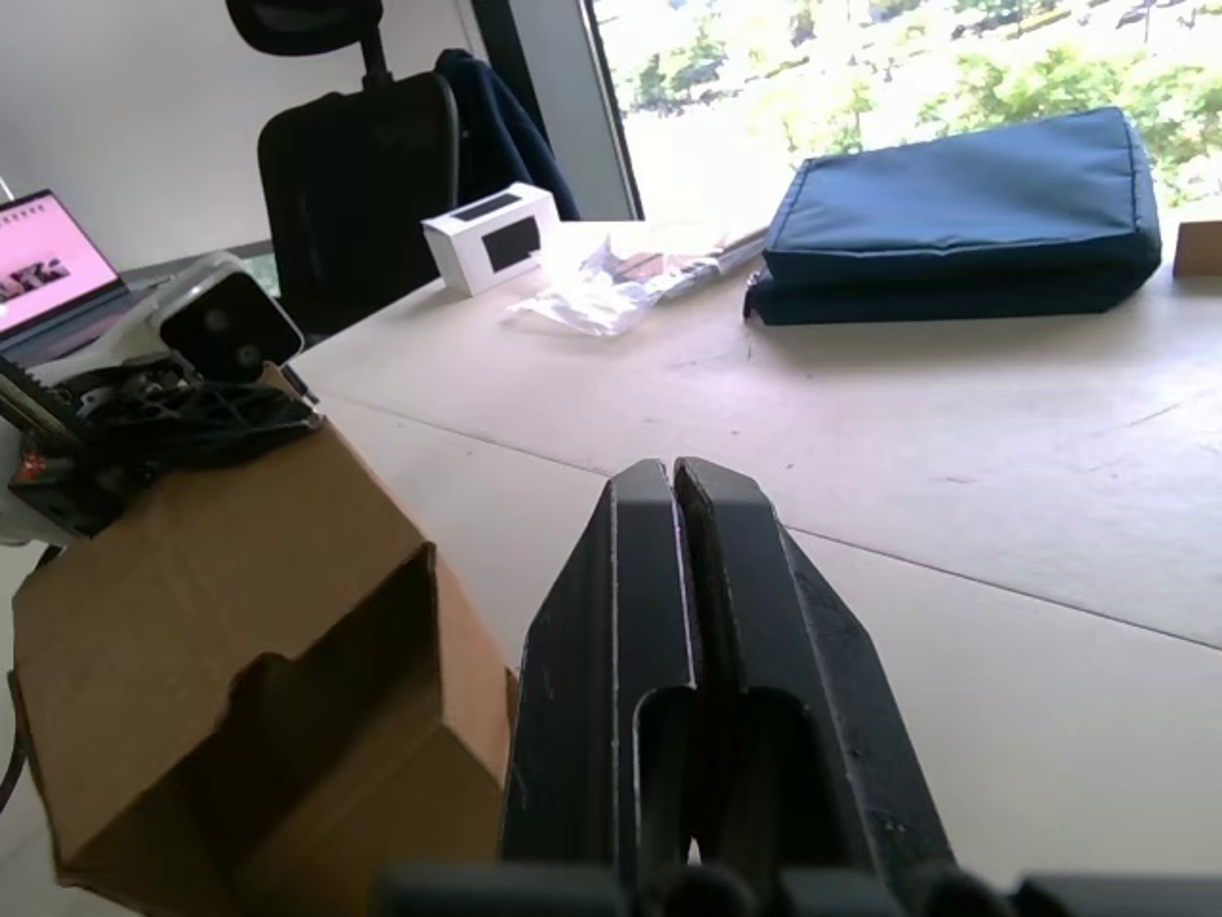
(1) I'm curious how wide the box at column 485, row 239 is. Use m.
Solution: 0.082 m
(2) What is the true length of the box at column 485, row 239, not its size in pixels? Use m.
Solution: 0.132 m
